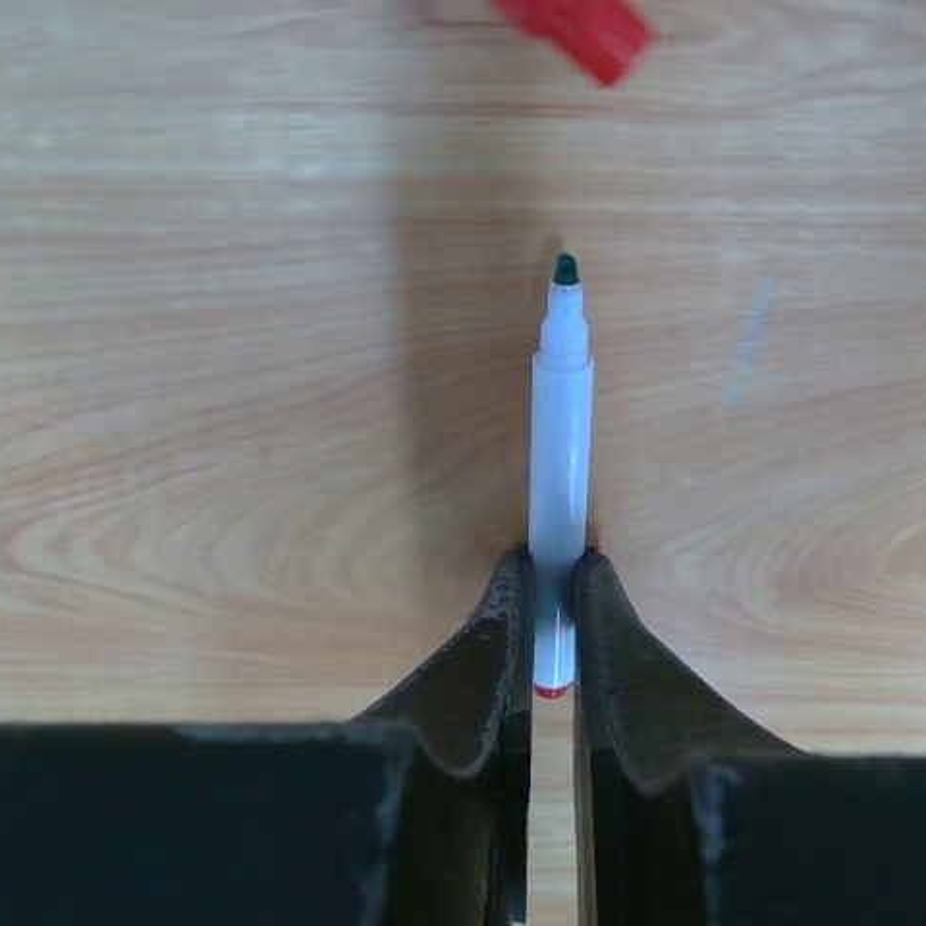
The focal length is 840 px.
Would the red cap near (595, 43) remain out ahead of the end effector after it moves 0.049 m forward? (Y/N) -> N
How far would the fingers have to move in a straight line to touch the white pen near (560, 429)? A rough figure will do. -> 0.03 m, roughly.
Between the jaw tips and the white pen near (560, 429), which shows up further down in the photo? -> The jaw tips are further down in the photo.
